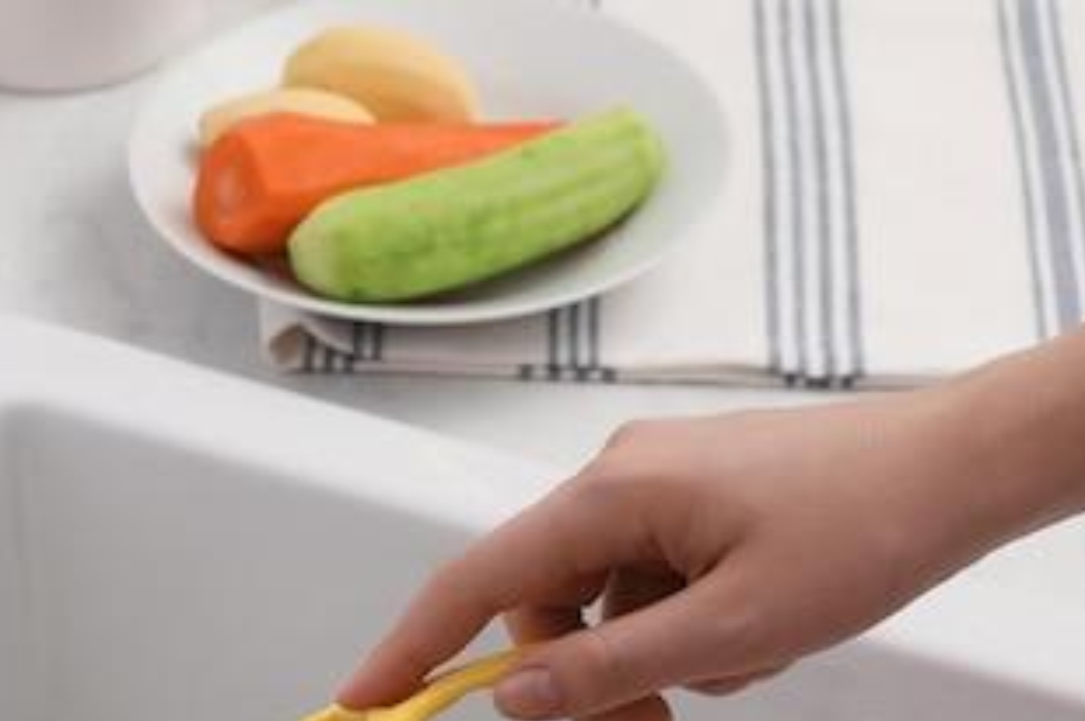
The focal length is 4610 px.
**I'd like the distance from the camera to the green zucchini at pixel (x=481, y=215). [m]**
About 1.797m from the camera.

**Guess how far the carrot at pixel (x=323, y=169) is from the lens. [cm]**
That's 181.9cm.

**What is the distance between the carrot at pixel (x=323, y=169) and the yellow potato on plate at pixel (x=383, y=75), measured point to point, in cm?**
It comes to 8.5cm.

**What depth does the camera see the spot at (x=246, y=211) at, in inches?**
Depth: 71.6in.

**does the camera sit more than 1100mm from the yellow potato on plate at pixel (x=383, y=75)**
Yes

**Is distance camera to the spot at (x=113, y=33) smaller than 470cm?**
Yes

